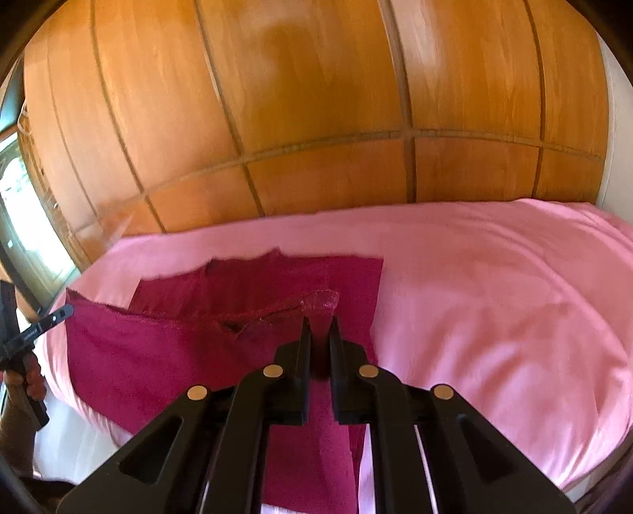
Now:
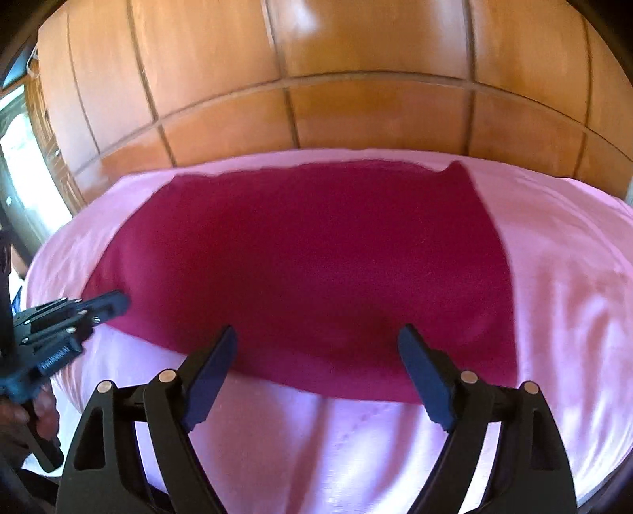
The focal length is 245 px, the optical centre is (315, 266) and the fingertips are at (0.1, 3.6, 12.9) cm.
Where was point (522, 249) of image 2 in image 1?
[426, 310]
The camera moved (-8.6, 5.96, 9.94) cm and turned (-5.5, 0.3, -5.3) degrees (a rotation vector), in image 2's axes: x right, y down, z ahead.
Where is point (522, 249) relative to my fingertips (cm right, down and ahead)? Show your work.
Same point in image 1: (426, 310)
Lens distortion: too large to triangulate
Depth: about 18.2 cm
Right of the camera: about 21.2 cm
Down from the camera: about -1.7 cm
Offset = (right, down, depth) - fingertips = (21.2, -1.7, 18.2) - (0.1, 3.6, 12.9) = (21.1, -5.3, 5.3) cm
Between the fingers? no
